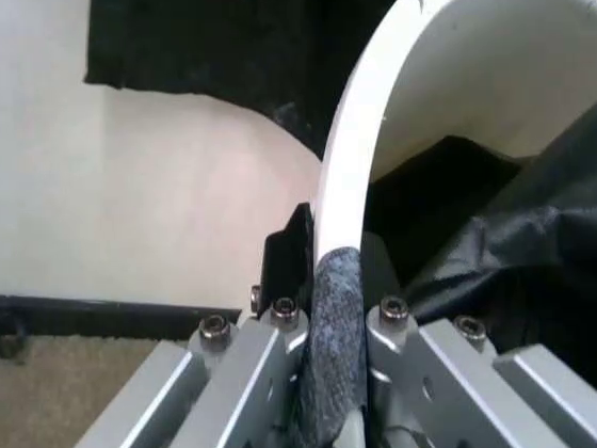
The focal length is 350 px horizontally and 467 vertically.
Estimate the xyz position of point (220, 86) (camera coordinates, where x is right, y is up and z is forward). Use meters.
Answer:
(-0.074, 0.097, 0.324)

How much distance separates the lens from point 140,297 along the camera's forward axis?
0.45 meters

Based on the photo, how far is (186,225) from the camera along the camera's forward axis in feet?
1.36

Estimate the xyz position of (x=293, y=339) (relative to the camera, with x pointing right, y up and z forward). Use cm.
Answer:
(-0.1, -2.2, 8.8)

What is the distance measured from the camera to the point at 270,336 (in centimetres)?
7.9

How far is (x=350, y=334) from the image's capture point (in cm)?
8.6

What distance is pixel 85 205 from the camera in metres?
0.36

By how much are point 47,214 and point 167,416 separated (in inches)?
14.70

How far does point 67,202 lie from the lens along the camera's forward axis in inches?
13.98

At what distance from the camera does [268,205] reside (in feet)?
1.43

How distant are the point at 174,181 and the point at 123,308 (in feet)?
0.55

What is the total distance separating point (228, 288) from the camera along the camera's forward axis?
494 millimetres

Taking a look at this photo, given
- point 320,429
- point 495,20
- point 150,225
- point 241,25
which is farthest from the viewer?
point 150,225

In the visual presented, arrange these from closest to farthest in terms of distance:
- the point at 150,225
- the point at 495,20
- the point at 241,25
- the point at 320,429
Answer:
the point at 320,429 < the point at 495,20 < the point at 241,25 < the point at 150,225

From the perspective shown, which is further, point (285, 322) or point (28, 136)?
point (28, 136)

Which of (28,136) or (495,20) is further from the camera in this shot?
(28,136)

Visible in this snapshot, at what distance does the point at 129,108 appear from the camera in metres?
0.33

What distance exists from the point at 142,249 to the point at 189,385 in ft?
1.23

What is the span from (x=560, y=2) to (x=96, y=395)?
1.613 feet

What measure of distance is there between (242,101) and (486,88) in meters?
0.23

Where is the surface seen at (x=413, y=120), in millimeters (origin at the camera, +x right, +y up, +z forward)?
(58, 39, 175)

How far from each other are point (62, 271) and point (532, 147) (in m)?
0.46

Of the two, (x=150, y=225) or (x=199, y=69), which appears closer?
(x=199, y=69)
